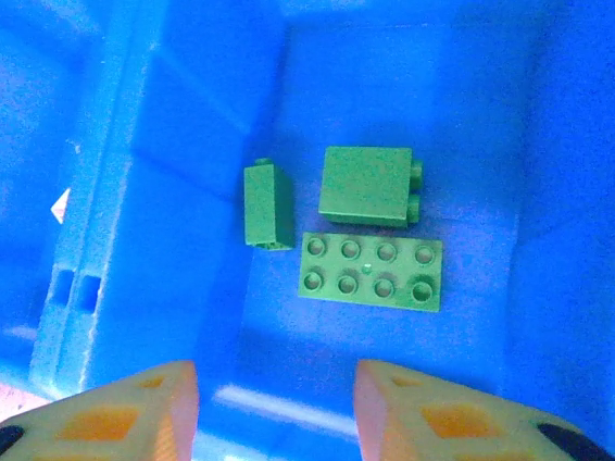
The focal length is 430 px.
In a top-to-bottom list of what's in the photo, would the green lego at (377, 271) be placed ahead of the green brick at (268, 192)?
no
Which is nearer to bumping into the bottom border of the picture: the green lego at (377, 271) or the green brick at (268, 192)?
the green lego
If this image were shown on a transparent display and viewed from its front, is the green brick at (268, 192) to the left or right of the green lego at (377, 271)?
left
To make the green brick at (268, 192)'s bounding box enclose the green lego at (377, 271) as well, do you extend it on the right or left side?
right
